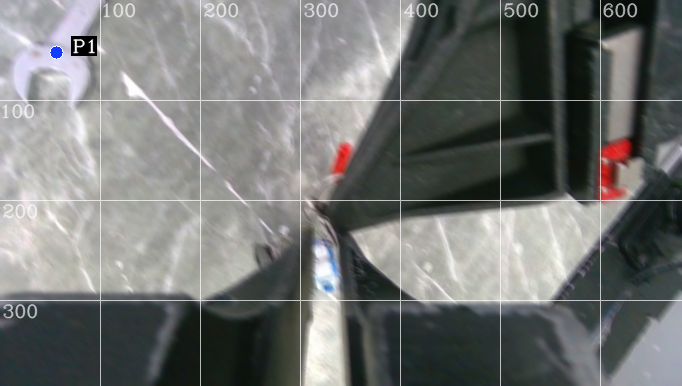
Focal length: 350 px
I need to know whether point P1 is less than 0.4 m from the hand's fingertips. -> yes
